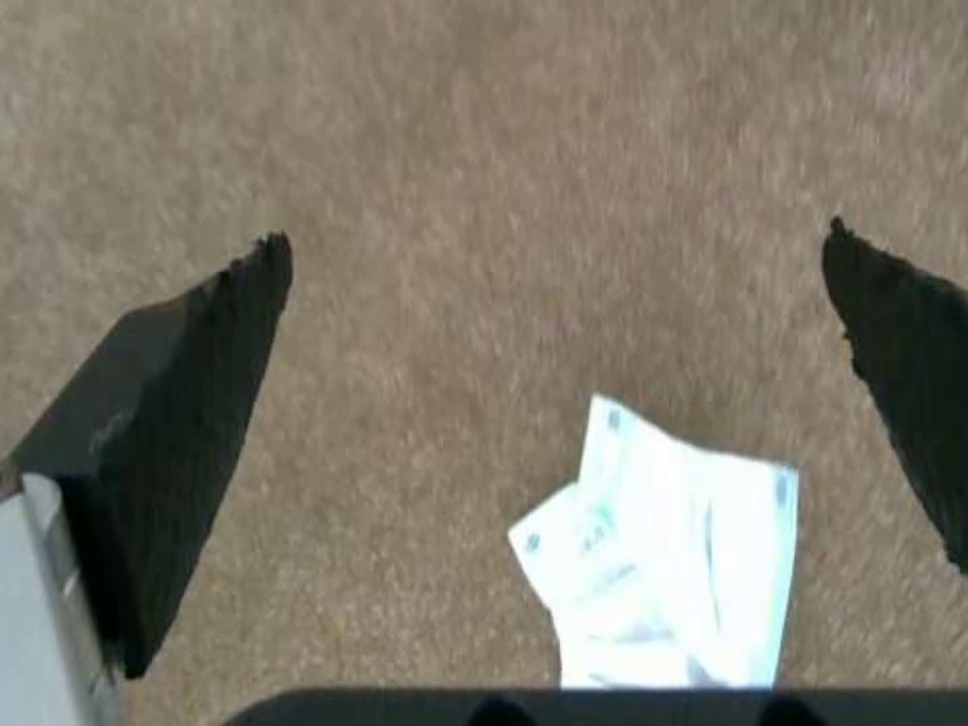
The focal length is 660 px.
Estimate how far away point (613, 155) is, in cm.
32.2
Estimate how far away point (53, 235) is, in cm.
33.2
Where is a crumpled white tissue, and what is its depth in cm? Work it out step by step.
Location: (664, 566)
Edge pixels: (510, 530), (792, 573)
Apparent size = √((792 − 510)² + (573 − 530)²) = 285 px
True size ≈ 11.0 cm
Distance = focal length × true size / apparent size = 660 × 11.0 / 285 = 25.5 cm
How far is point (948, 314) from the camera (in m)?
0.092
